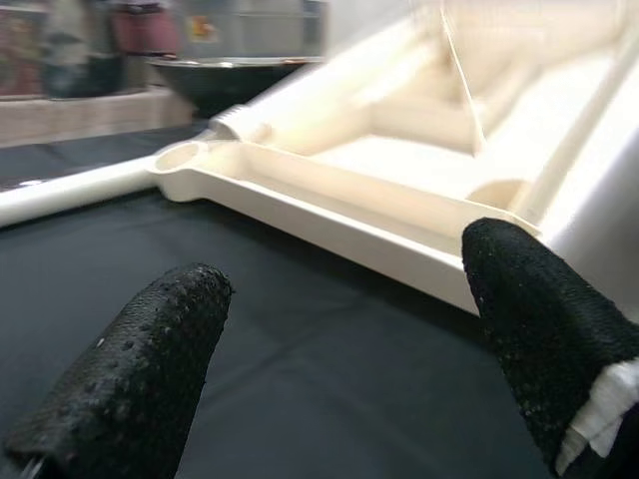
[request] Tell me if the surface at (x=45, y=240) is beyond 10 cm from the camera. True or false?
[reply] True
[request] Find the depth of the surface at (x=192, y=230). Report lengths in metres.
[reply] Approx. 0.363 m
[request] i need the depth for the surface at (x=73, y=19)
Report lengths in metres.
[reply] Approx. 0.998 m
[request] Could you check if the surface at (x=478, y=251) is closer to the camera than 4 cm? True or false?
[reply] False
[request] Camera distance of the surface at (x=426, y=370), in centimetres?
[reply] Approx. 21.7 cm
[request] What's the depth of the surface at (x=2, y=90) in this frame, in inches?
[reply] Approx. 37.0 in
